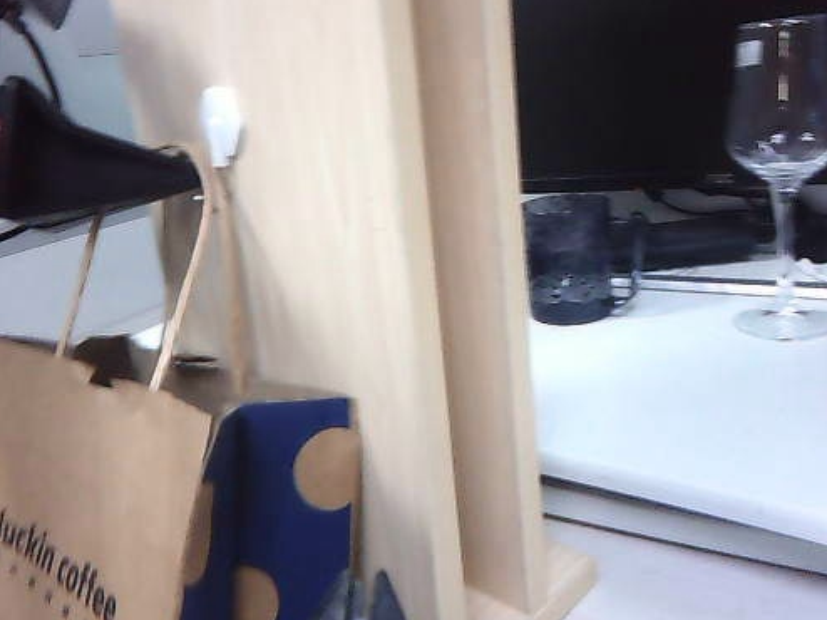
Which side would I find the white platform located at [822, 441] on relative to my fingers, left or right? -> Right
Depth reading at the white platform located at [822, 441]? A rough figure will do. -> 422 mm
